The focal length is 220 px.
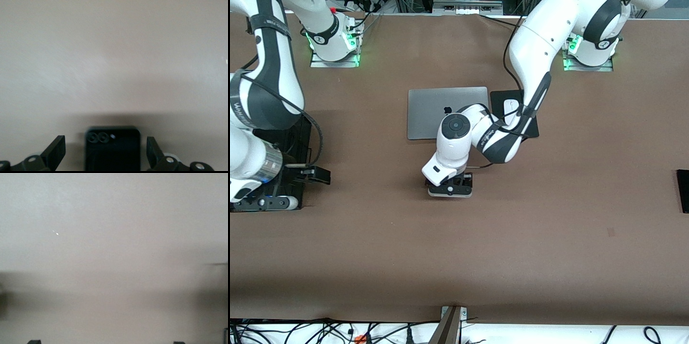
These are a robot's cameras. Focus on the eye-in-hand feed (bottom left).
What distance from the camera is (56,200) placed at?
0.412 metres

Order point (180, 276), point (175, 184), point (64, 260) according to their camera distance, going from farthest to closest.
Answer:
point (64, 260)
point (180, 276)
point (175, 184)

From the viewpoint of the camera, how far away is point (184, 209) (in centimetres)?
38.1

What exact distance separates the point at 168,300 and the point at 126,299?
78 mm

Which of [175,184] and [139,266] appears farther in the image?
[139,266]

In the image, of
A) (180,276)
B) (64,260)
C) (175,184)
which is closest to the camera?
(175,184)

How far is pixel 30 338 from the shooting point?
1.550 ft

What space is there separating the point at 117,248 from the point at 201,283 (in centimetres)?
16.7

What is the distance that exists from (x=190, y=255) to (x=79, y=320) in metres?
0.249

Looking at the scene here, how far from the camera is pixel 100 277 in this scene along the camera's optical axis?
425 millimetres

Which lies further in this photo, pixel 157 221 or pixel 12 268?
pixel 12 268

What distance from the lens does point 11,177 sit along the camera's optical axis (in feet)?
1.372

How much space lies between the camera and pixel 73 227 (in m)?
0.416

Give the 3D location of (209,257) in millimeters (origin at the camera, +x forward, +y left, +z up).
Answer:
(389, -171, 1)

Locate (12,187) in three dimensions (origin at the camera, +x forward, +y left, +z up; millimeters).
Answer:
(421, 187, 131)

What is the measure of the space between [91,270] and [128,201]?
0.474 feet

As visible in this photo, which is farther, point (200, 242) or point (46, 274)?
point (46, 274)

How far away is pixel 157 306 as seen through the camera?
41.8 cm

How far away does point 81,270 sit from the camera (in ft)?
1.405

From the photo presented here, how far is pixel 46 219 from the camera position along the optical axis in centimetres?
42.1

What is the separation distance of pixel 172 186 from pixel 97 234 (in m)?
0.156

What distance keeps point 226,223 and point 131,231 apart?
164 mm

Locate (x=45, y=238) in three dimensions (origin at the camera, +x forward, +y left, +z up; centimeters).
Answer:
(42.8, 13.0, 3.7)
